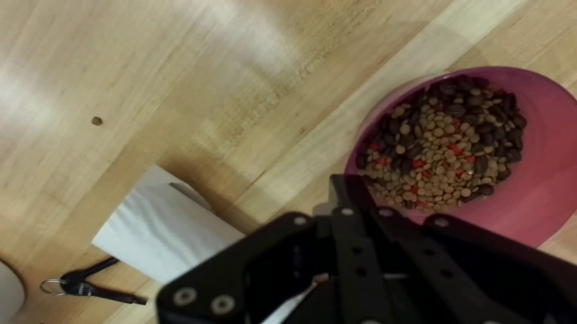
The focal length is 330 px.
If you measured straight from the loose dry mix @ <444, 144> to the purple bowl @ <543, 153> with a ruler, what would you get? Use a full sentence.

From the loose dry mix @ <444, 144> to the purple bowl @ <543, 153> it is 6cm.

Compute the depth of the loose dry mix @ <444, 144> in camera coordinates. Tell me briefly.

The loose dry mix @ <444, 144> sits 19cm from the camera.

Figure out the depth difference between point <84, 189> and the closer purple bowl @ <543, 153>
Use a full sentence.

The range offset of point <84, 189> beyond the purple bowl @ <543, 153> is 4cm.

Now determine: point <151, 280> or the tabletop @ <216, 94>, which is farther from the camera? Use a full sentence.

When point <151, 280> and the tabletop @ <216, 94> are compared by camera distance, the farther is point <151, 280>.

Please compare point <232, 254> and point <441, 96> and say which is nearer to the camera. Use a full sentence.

In the depth comparison of point <232, 254> and point <441, 96>, the closer one is point <232, 254>.

